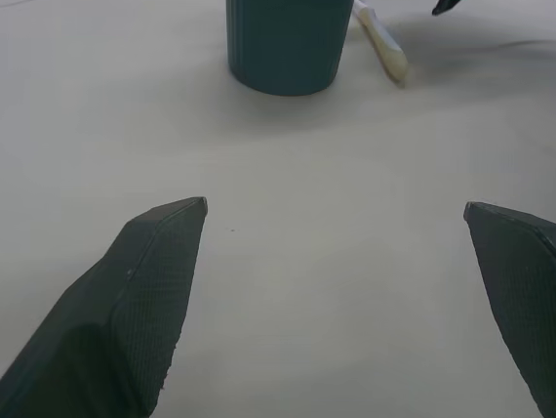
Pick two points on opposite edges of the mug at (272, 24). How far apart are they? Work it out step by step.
Actual size ≈ 6.6 cm
Edge pixels: (226, 24), (347, 24)
Size in pixels = 347 - 226 = 121 px
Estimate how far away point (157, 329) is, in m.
0.069
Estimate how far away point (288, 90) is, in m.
0.223
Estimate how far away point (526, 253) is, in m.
0.075
